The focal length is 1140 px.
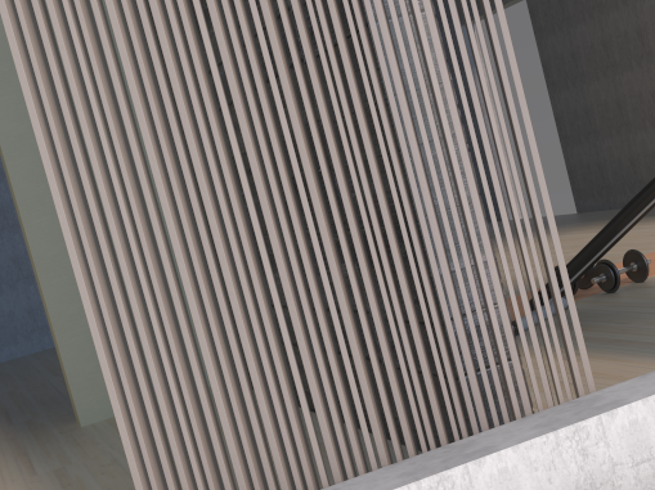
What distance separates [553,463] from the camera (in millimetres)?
2431

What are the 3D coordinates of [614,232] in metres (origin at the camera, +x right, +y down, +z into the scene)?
(1.23, -0.05, 4.87)

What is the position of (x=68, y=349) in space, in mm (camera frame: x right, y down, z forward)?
(-1308, 528, 5779)

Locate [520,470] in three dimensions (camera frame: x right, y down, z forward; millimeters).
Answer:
(410, 479, 2405)

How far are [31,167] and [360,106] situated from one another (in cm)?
356

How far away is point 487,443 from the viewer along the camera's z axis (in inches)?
97.6

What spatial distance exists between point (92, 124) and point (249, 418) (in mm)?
711

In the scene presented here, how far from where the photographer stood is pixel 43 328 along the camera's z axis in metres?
10.9

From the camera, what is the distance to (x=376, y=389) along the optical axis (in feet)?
12.5

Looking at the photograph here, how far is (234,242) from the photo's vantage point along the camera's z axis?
243 centimetres

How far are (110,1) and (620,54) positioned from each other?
24.9ft

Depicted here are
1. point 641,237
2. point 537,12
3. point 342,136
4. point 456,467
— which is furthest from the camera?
point 537,12

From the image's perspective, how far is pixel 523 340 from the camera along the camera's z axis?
2647 millimetres

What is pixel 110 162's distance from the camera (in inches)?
92.7

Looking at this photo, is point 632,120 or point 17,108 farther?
point 632,120

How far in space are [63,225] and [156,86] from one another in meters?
0.36

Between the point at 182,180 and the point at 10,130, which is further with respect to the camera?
the point at 10,130

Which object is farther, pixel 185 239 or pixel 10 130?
pixel 10 130

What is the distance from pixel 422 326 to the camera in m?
3.29

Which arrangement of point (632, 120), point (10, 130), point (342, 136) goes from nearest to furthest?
point (342, 136) → point (10, 130) → point (632, 120)

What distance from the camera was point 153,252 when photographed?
94.6 inches

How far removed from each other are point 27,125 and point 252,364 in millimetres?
3669

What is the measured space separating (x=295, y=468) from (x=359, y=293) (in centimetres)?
41
